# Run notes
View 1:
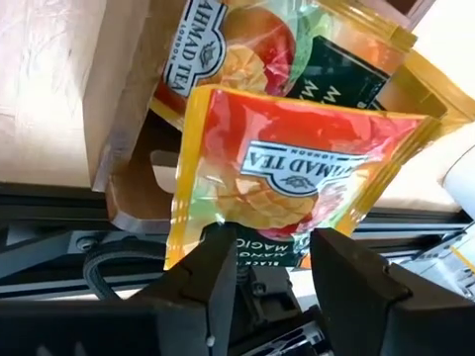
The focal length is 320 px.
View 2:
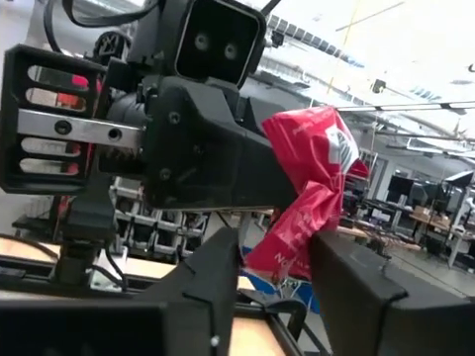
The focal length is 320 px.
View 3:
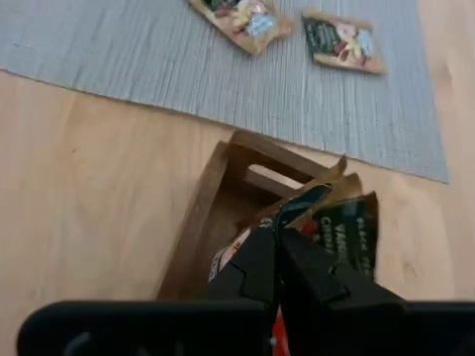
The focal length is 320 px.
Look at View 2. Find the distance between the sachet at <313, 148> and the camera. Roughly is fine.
Close to 10 cm.
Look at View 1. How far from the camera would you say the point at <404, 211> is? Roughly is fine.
I'd say 35 cm.
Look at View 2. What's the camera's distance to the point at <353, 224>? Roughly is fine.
The point at <353, 224> sits about 295 cm away.
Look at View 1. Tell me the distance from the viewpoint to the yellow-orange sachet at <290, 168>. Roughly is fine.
Estimated at 9 cm.
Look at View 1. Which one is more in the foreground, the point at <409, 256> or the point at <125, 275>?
The point at <125, 275> is the nearer one.
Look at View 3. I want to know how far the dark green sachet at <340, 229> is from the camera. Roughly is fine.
That's 12 cm.
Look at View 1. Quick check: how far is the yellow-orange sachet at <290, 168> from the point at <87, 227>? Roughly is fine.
About 11 cm apart.
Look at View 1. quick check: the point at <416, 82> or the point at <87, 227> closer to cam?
the point at <416, 82>
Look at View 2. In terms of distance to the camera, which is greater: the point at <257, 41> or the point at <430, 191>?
Probably the point at <430, 191>.
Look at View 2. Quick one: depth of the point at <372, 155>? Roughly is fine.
The point at <372, 155> sits about 505 cm away.
